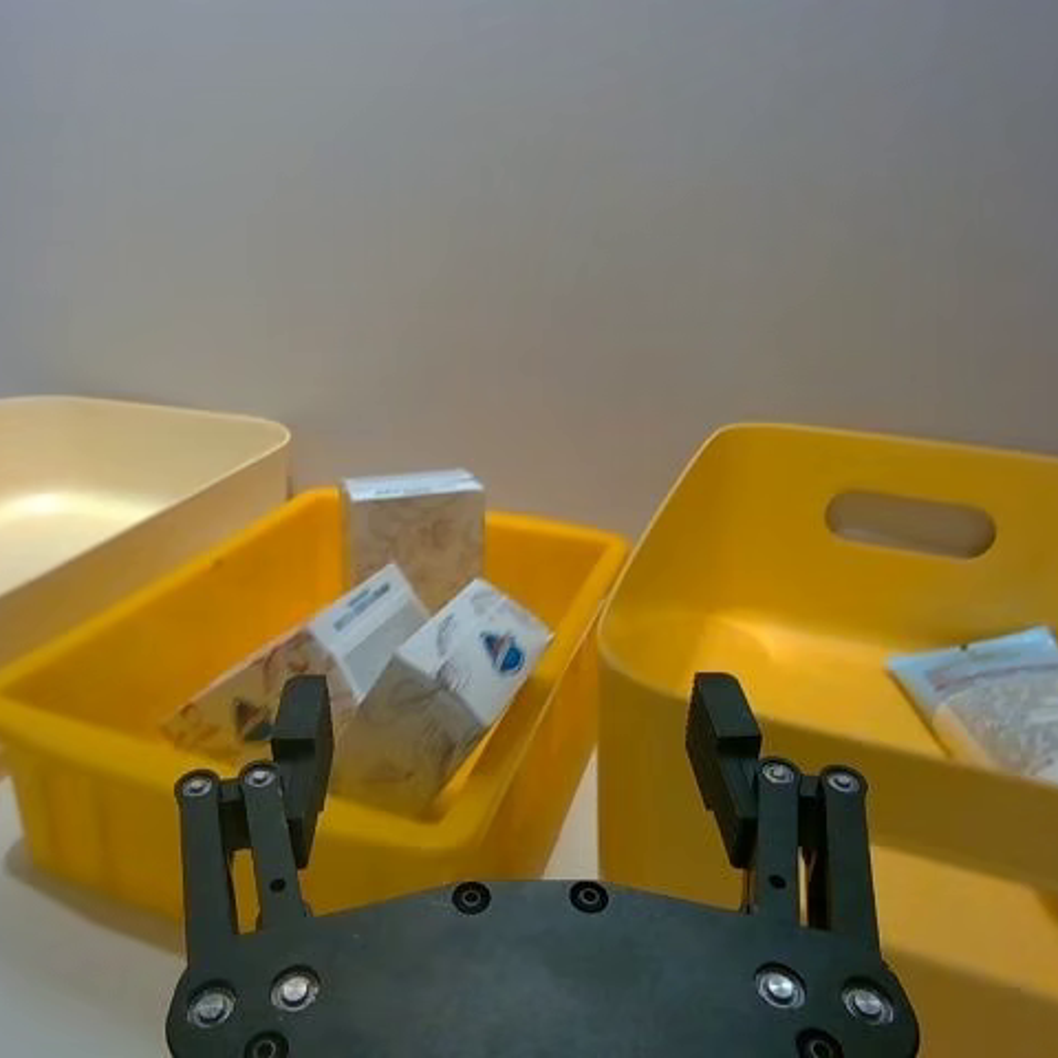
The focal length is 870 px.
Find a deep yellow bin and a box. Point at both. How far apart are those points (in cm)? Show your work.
Deep yellow bin: at (743, 585), depth: about 48.2 cm
Box: at (419, 523), depth: about 38.3 cm
Offset across the image: about 17.9 cm
Depth offset = 48.2 - 38.3 = 9.9 cm
Distance = sqrt(offset across the image^2 + depth offset^2) = sqrt(17.9^2 + 9.9^2) = 20.5 cm
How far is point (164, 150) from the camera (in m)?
0.537
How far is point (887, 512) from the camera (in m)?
0.450
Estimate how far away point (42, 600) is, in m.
0.351
